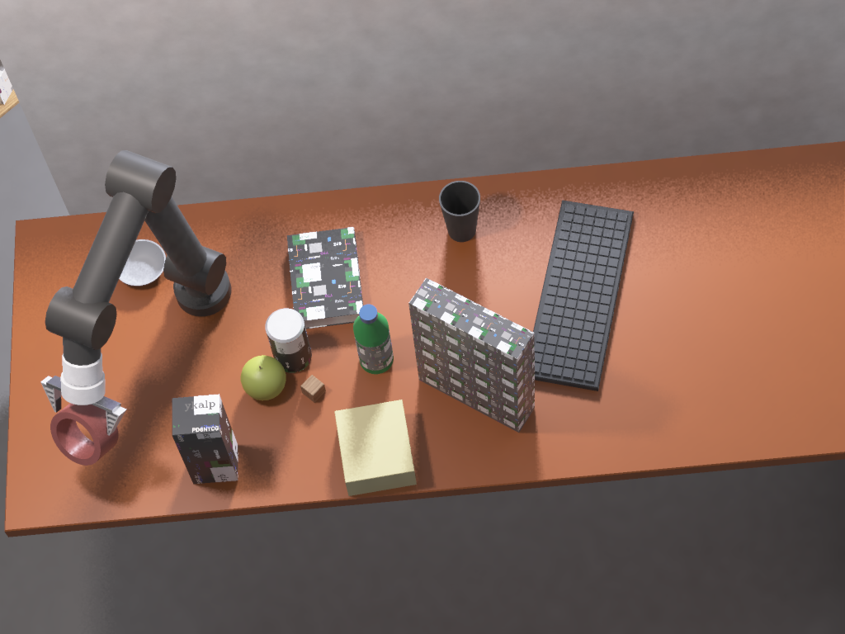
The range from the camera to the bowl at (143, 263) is 322 cm.
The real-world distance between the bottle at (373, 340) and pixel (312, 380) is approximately 15 cm.
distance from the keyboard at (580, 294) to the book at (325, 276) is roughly 45 cm
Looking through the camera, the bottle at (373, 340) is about 298 cm away.
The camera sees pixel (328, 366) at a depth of 310 cm.
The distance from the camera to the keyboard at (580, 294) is 312 cm.
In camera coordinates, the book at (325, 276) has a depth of 315 cm.
